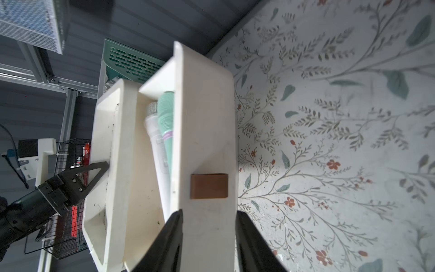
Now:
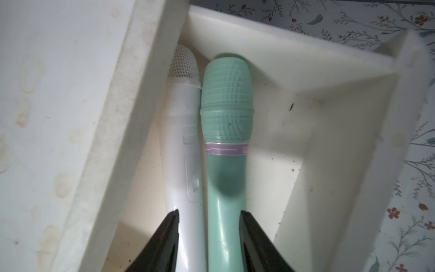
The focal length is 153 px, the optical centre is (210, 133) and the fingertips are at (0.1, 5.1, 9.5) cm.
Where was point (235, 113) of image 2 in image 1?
[163, 117]
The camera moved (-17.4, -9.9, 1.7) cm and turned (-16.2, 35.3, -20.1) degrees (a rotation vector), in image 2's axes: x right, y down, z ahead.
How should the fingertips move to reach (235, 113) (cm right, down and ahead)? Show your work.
Same point in image 1: (163, 117)
Lens distortion: small
Without the rotation = (163, 117) rotated by (16.2, -35.3, 20.1) degrees = (24, -6)
Parallax in x = 24 - 235 = -211 px
Pixels from centre = 24 - 210 = -186 px
Depth = (focal length * move right - pixels from centre * move ahead) / parallax = (153 * (-17.4) - (-186) * 1.7) / (-211) = (-2662.2 - (-316.2)) / (-211) = -2346 / (-211) = 11.1 cm
Right of the camera ~ 1.8 cm
Down from the camera ~ -1.3 cm
Offset = (right, down, depth) - fingertips = (1.8, -1.3, 11.1) - (0.1, 5.1, 9.5) = (1.7, -6.4, 1.6) cm
Between the fingers? no
